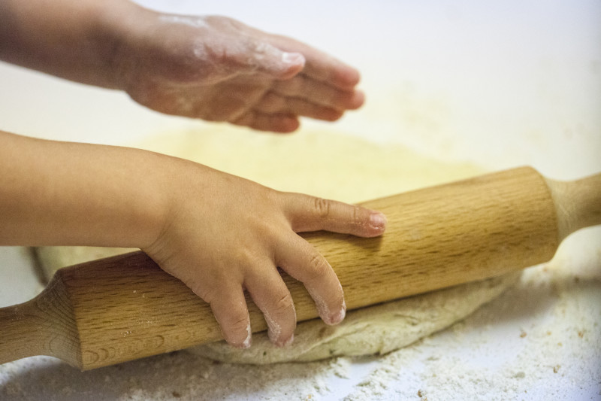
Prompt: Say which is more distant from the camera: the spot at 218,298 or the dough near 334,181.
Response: The dough near 334,181 is the more distant one.

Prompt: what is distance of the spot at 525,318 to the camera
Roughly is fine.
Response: It's 37 cm away.

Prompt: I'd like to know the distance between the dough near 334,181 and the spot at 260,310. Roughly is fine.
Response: My estimate is 13 cm.

